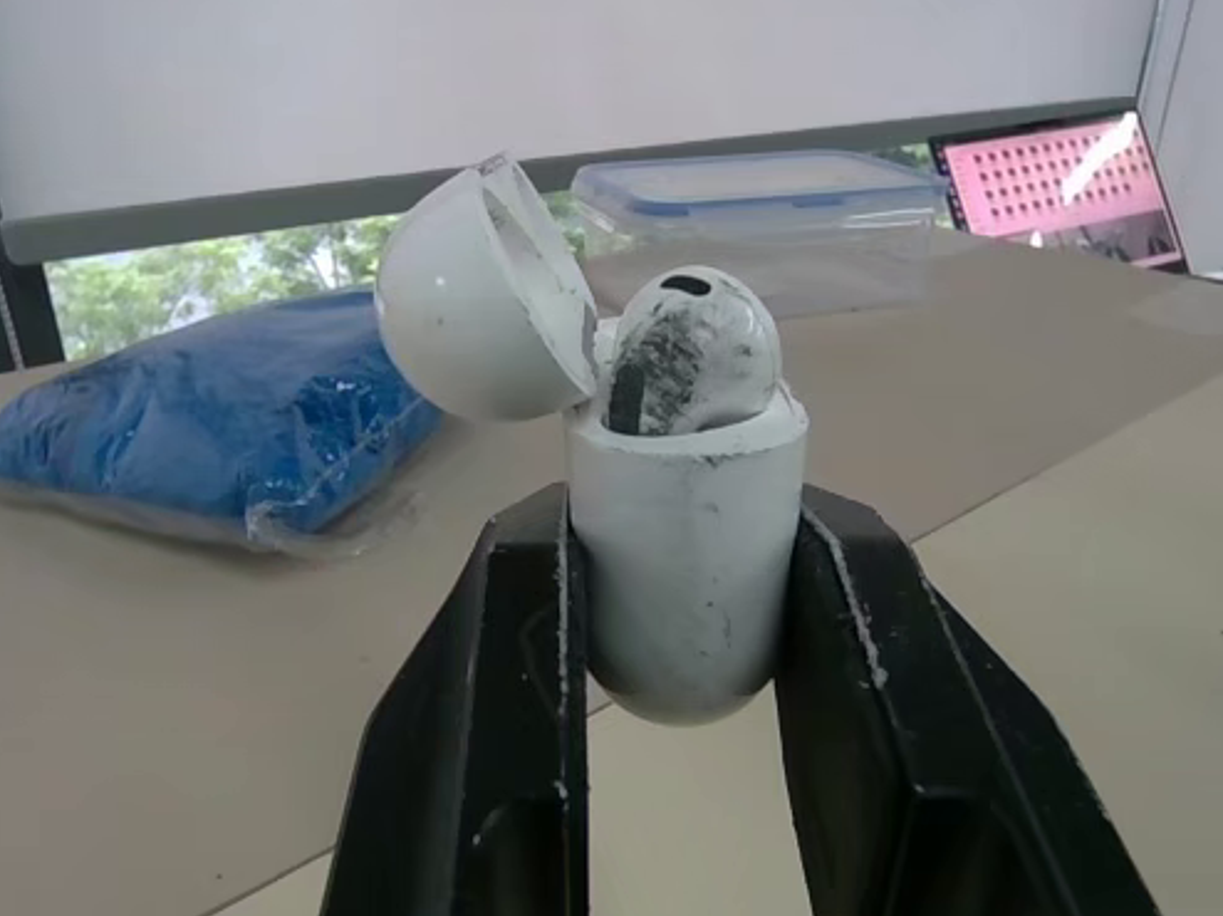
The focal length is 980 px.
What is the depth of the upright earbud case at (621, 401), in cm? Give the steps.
True span ≈ 4.6 cm
Edges: (474, 170), (776, 643)
Span in the image = √((776 - 474)² + (643 - 170)²) = 561 px
Distance = focal length × true span / span in the image = 980 × 4.6 / 561 = 8.0 cm
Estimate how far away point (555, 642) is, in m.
0.068
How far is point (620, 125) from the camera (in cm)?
82.0
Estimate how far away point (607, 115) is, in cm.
80.9
